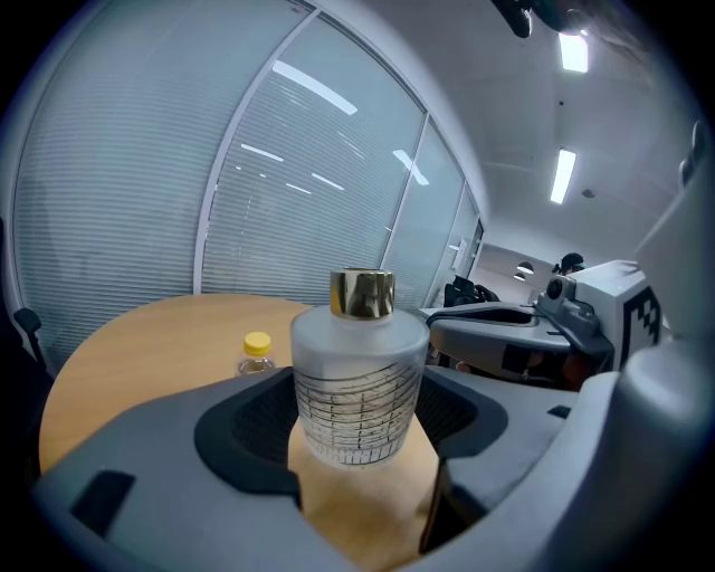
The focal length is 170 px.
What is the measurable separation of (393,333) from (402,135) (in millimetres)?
1420

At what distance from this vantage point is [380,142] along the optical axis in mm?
853

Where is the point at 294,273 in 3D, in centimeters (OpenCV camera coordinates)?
(-33.1, -7.1, 85.3)

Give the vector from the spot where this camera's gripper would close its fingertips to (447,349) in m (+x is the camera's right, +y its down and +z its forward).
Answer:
(0.060, -0.006, 0.005)

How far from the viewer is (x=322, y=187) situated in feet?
2.52

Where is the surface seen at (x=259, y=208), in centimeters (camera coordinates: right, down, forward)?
(-42.2, -33.9, 63.2)

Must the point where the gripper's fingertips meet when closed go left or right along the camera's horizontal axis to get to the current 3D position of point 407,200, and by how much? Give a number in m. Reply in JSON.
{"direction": "right", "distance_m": 0.374}

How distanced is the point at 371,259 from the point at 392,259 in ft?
0.75

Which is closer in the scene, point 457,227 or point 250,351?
point 250,351

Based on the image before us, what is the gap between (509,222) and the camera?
107.44 inches

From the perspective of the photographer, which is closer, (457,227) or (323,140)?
(323,140)

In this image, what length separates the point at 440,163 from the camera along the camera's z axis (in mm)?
1308

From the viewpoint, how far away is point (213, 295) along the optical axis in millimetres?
590

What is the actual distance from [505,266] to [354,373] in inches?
198.99

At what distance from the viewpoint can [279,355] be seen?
0.43m

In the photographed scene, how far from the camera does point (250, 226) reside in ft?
2.09

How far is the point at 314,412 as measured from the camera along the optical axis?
63 mm

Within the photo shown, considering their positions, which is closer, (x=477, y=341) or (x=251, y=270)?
(x=477, y=341)

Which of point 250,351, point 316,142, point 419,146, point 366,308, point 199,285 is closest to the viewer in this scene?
point 366,308

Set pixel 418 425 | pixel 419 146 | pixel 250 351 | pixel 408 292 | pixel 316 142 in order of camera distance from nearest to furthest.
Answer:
pixel 250 351 → pixel 418 425 → pixel 316 142 → pixel 419 146 → pixel 408 292

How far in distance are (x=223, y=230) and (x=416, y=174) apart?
1337 millimetres

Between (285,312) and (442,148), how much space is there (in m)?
1.93

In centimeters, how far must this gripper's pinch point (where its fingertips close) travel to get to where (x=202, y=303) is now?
71.5

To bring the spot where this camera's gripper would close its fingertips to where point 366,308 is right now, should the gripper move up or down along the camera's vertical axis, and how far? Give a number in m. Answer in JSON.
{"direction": "up", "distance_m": 0.045}

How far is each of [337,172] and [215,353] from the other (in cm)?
93.0

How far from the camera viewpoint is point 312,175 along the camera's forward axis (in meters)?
0.72

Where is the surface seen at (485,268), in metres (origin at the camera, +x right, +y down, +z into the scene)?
(3.359, -0.473, 3.813)
